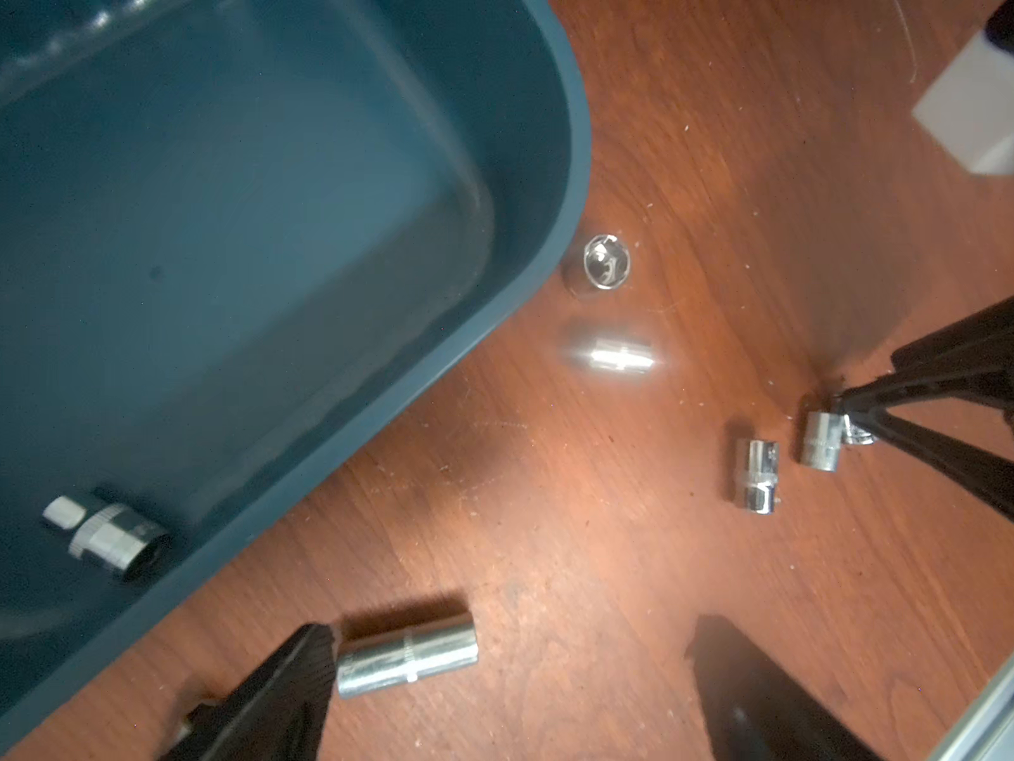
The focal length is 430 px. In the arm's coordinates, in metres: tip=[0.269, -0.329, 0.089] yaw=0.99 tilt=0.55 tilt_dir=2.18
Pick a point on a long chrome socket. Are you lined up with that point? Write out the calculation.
Long chrome socket: at (406, 652)
Spot straight below the gripper: (478, 531)
Error right in the picture ~ -0.026 m
Error up in the picture ~ -0.034 m
Picture right, in the arm's axes = (cos(yaw), sin(yaw)) = (cos(0.99), sin(0.99)) = (0.549, 0.836)
Picture up, in the arm's axes = (-sin(yaw), cos(yaw)) = (-0.836, 0.549)
Move = error right * picture right + error up * picture up = -0.026 * (0.549, 0.836) + (-0.034) * (-0.836, 0.549) = (0.014, -0.040) m
New position = tip + move = (0.269, -0.329) + (0.014, -0.040) = (0.283, -0.369) m
Length of the move = sqrt(0.014**2 + (-0.040)**2) = 0.042 m
Lined up (within 0.02 m)? 0.042 >= 0.02, so no
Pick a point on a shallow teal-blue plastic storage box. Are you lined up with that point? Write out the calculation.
Shallow teal-blue plastic storage box: at (577, 146)
Spot straight below the gripper: (478, 531)
Error right in the picture ~ 0.017 m
Error up in the picture ~ 0.107 m
Picture right, in the arm's axes = (cos(yaw), sin(yaw)) = (cos(0.99), sin(0.99)) = (0.549, 0.836)
Picture up, in the arm's axes = (-sin(yaw), cos(yaw)) = (-0.836, 0.549)
Move = error right * picture right + error up * picture up = 0.017 * (0.549, 0.836) + 0.107 * (-0.836, 0.549) = (-0.080, 0.073) m
New position = tip + move = (0.269, -0.329) + (-0.080, 0.073) = (0.189, -0.256) m
Length of the move = sqrt((-0.080)**2 + 0.073**2) = 0.108 m
Lined up (within 0.02 m)? 0.108 >= 0.02, so no
